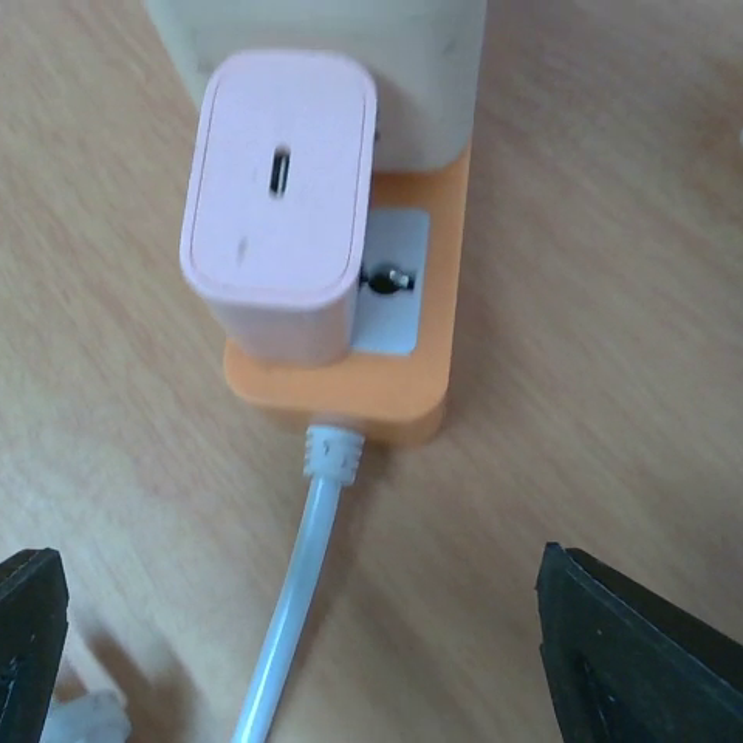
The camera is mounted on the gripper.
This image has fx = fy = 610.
- If this photo were flipped upside down, would the pink plug at pixel 279,217 appear below the orange socket strip at pixel 407,372?
(1) no
(2) yes
- (2) yes
- If a line-scan sensor read this frame column by column starting from the left edge, which would it capture first, the orange socket strip at pixel 407,372 or the pink plug at pixel 279,217?
(1) the orange socket strip
(2) the pink plug
- (2) the pink plug
- Would light from a torch held at the pink plug at pixel 279,217 have to travel left or right across the picture to reach the orange socket strip at pixel 407,372?
(1) left
(2) right
- (2) right
